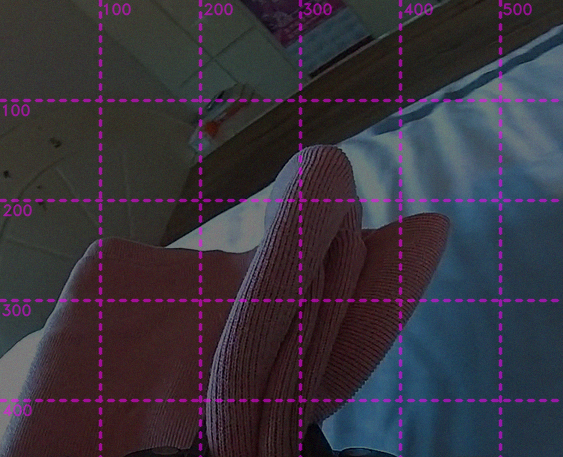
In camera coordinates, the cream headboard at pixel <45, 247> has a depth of 142.1 centimetres.
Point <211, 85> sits 249.4 centimetres from the camera.
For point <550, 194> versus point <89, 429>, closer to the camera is point <89, 429>.
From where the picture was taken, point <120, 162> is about 189.8 centimetres away.
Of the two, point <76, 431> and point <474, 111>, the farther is point <474, 111>.
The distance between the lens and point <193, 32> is 231.3 centimetres.
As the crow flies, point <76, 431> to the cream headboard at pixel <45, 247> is 146.1 centimetres.
